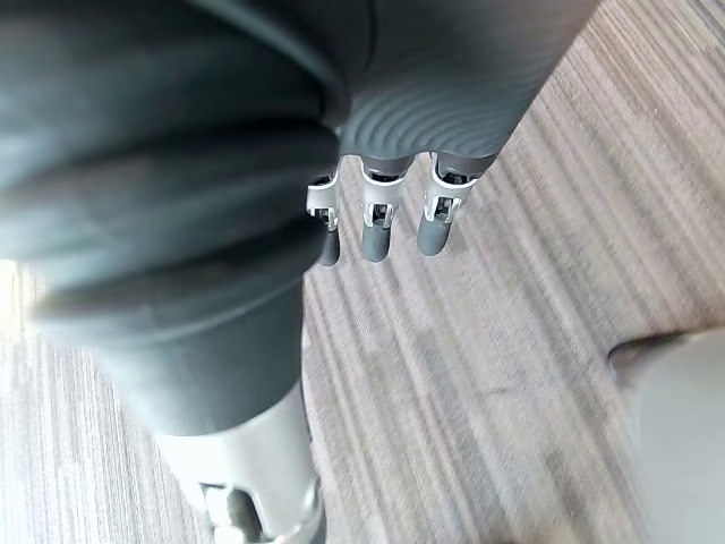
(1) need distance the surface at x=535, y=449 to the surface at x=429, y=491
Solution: 6.7 inches.
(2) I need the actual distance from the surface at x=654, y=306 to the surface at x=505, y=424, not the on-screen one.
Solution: 10.3 inches.
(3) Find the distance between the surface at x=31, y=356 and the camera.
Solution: 39.4 inches.
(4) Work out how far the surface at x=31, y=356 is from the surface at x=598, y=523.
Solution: 55.2 inches.
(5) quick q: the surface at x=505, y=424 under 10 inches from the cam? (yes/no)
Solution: No.
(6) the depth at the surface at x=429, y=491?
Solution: 21.0 inches.
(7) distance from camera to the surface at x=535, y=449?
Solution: 19.4 inches.
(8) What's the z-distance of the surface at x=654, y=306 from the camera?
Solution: 18.5 inches.
